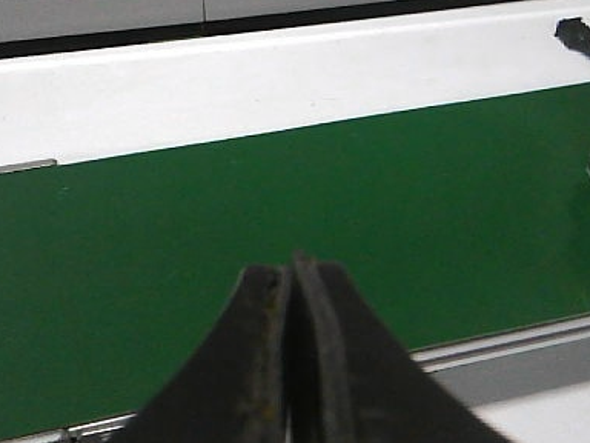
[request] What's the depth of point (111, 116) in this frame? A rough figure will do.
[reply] ~529 mm
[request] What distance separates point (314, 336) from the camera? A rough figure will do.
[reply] ~96 mm
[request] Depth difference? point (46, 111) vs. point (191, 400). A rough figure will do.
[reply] ~451 mm
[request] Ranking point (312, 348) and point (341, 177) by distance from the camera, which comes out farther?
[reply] Point (341, 177)
